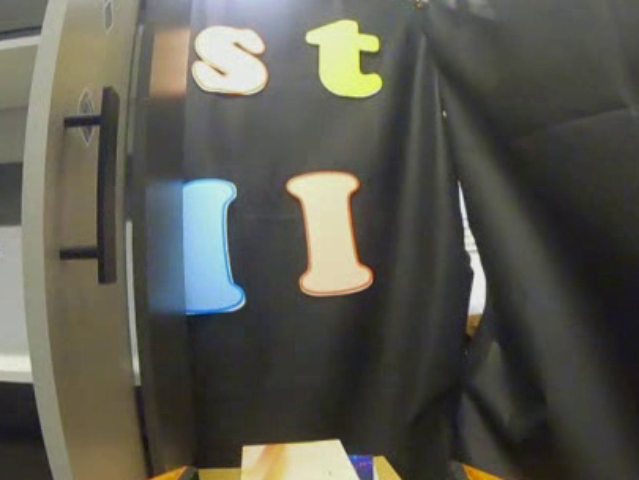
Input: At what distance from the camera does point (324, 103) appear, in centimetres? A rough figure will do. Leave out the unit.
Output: 124
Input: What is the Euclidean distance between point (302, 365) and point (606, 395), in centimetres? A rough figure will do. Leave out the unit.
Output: 64
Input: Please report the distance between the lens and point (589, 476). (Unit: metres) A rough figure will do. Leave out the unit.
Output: 0.70
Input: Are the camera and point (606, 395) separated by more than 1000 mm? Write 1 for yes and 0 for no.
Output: 0
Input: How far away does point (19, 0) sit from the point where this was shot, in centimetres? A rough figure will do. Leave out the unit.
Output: 65
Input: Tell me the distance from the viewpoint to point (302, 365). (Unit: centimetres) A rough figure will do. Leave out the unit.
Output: 108
